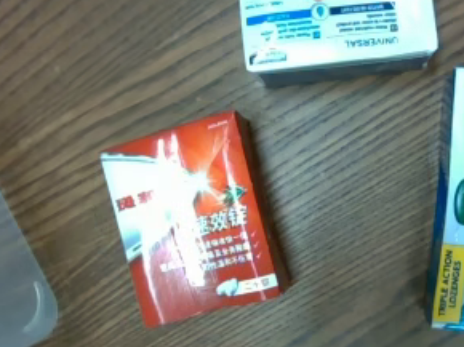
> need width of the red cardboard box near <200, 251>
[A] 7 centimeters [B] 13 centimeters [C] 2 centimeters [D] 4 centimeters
A
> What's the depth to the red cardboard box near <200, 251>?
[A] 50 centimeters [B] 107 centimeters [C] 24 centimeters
C
